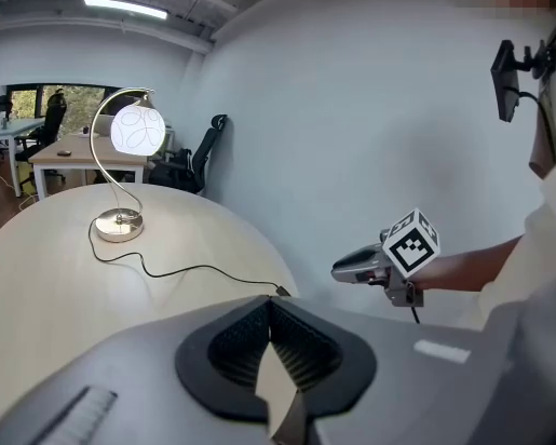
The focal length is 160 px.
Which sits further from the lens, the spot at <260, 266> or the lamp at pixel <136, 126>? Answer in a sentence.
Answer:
The spot at <260, 266> is further.
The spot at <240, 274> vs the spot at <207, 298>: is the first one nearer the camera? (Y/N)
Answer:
N
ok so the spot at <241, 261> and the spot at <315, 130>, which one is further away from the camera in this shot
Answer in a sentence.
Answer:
My answer is the spot at <315, 130>.
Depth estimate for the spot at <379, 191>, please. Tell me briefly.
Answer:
About 25.6 in.
